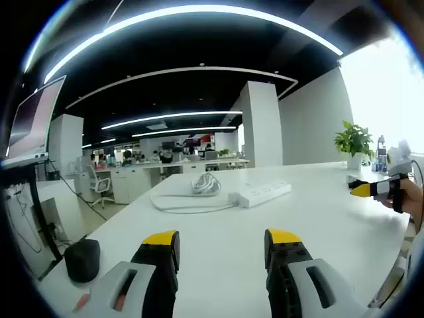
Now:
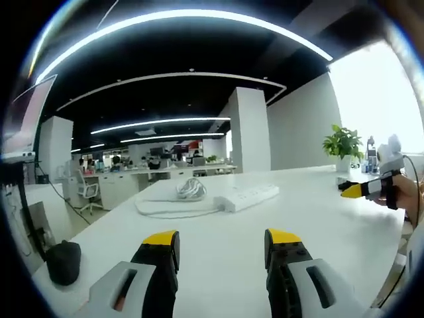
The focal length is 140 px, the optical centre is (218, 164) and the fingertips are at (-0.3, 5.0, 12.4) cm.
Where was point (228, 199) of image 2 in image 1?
[242, 195]
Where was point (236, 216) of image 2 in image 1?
[249, 212]
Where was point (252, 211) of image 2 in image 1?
[265, 207]
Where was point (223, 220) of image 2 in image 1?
[236, 216]
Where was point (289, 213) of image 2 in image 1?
[301, 210]
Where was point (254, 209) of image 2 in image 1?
[267, 205]
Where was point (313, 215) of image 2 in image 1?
[324, 213]
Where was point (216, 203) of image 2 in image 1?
[231, 199]
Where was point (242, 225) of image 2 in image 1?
[255, 221]
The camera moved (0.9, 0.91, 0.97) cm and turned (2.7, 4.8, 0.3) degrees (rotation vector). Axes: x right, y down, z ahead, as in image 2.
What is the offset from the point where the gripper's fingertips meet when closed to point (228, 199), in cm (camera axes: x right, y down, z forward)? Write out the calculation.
In image 1: (242, 195)
Lens distortion: small
Without the rotation = (242, 195) rotated by (-2.7, -4.8, -0.3) degrees = (230, 202)
Disparity in y = 202 - 199 = 3 px, too small to triangulate
Depth: about 35.7 cm
Right of the camera: about 2.6 cm
Down from the camera: about 9.1 cm
Offset = (right, down, depth) - fingertips = (2.6, 9.1, 35.7) - (-0.3, 5.0, 12.4) = (2.9, 4.1, 23.3) cm
If I closed now, would that point be between the fingertips? no
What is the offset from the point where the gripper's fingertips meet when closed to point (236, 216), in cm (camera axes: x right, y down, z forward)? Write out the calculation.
In image 1: (249, 212)
Lens distortion: small
Without the rotation = (249, 212) rotated by (-2.7, -4.8, -0.3) degrees = (238, 219)
Disparity in y = 219 - 216 = 3 px, too small to triangulate
Depth: about 30.2 cm
Right of the camera: about 4.1 cm
Down from the camera: about 12.0 cm
Offset = (right, down, depth) - fingertips = (4.1, 12.0, 30.2) - (-0.3, 5.0, 12.4) = (4.4, 7.0, 17.8) cm
If I closed now, would that point be between the fingertips? no
